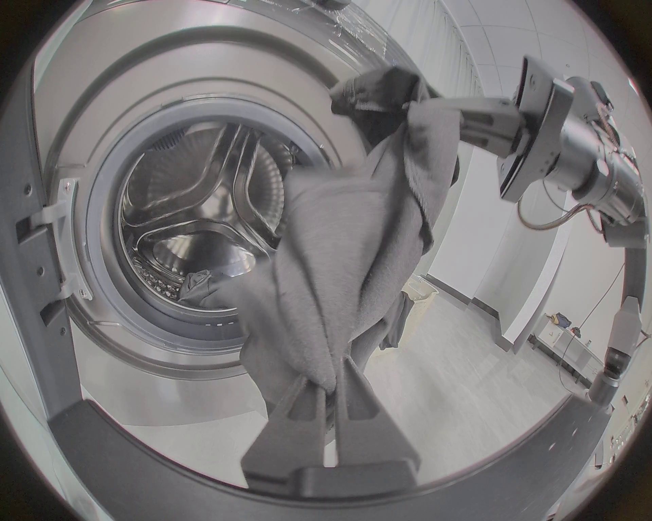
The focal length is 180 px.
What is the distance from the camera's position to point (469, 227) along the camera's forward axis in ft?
5.918

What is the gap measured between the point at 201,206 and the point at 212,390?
39.9cm

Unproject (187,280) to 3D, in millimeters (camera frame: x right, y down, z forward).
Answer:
(-332, 46, 358)

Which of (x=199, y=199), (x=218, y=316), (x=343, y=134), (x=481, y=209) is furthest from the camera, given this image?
(x=481, y=209)

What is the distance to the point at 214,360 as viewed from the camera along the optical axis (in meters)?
0.235

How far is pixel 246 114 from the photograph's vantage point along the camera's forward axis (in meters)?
0.124

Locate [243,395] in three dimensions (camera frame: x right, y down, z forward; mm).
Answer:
(-179, 293, 305)

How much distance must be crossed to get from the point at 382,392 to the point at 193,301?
67.0cm

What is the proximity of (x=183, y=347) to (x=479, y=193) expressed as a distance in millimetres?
2729

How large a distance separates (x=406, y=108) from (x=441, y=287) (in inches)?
101.01

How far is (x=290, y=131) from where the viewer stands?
0.153 m

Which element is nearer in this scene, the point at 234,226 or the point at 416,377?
the point at 234,226

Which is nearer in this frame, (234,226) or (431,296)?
(234,226)

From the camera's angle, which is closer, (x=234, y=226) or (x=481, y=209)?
(x=234, y=226)

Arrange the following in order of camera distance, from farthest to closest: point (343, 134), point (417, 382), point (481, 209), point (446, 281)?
point (446, 281)
point (481, 209)
point (417, 382)
point (343, 134)

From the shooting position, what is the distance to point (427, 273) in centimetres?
226.4

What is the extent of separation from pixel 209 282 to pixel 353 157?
0.349m

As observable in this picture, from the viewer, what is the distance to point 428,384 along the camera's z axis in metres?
0.611

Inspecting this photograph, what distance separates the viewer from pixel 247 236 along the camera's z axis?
470mm

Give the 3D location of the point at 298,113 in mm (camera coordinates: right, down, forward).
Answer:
(-29, -158, 154)

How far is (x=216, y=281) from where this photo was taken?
1.054ft

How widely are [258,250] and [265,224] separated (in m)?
0.086

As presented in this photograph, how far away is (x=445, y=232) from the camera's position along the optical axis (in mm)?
2017
